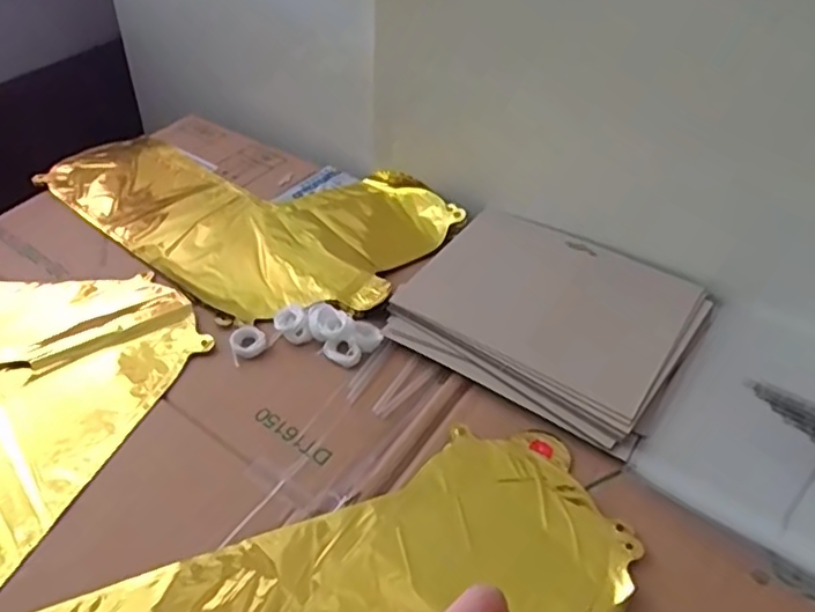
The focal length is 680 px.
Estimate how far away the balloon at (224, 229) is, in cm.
67.0
